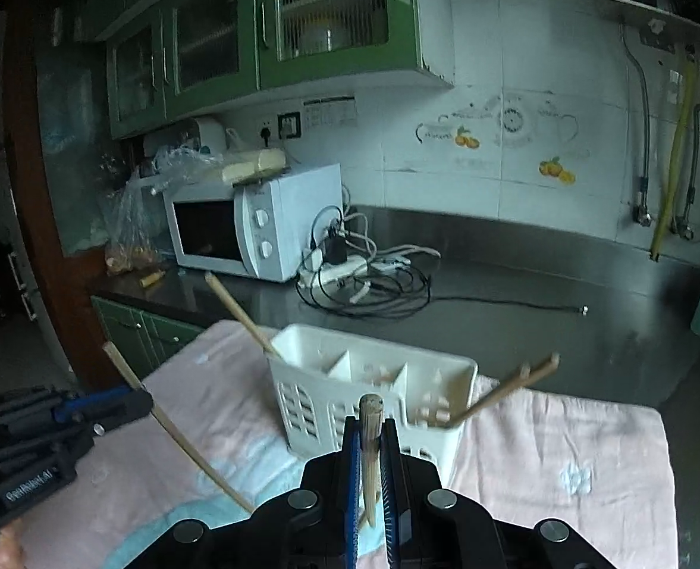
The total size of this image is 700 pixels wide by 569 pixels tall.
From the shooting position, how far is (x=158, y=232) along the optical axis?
3.770 feet

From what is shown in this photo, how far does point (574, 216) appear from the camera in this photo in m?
0.815

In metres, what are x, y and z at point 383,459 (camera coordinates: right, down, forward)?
(0.009, 0.049, 0.095)

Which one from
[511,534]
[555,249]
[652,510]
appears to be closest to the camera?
[511,534]

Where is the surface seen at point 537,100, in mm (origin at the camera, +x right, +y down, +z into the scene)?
(455, -479, 748)

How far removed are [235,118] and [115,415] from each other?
122.5cm

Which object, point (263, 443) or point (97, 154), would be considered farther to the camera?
point (97, 154)

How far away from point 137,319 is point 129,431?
0.621 meters

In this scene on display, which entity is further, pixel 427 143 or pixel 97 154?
pixel 97 154

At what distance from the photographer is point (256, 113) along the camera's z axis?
112.1cm

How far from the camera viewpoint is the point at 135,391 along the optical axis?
180 mm

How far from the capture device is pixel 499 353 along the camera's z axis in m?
0.572

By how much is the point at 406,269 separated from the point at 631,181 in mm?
645

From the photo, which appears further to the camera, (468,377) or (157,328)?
(157,328)

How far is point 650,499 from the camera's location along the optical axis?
0.254 metres

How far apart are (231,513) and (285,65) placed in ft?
2.630

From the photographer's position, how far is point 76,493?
316 millimetres

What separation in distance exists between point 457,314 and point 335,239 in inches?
13.41

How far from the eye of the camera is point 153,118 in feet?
3.027

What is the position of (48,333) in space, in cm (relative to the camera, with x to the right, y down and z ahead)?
(-174.6, 19.7, 157.4)

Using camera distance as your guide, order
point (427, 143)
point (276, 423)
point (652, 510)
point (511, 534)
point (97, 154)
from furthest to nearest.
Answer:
point (97, 154) > point (427, 143) > point (276, 423) > point (652, 510) > point (511, 534)

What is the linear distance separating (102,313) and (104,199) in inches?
16.27

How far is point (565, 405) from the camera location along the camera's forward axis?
0.420m
